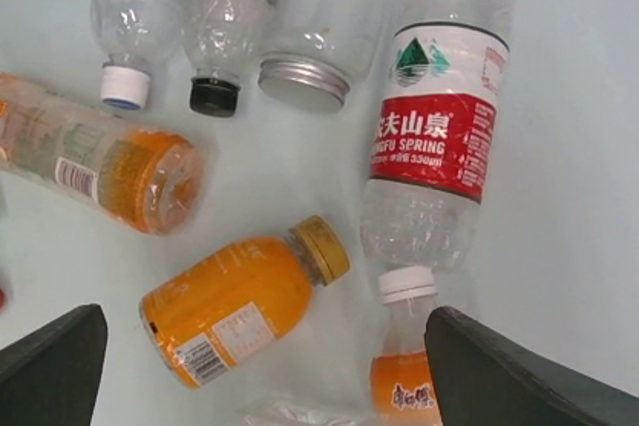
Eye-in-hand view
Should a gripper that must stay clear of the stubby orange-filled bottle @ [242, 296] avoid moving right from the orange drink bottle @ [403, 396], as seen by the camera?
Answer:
no
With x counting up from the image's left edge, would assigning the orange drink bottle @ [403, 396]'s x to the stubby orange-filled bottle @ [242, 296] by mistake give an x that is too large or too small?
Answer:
too large
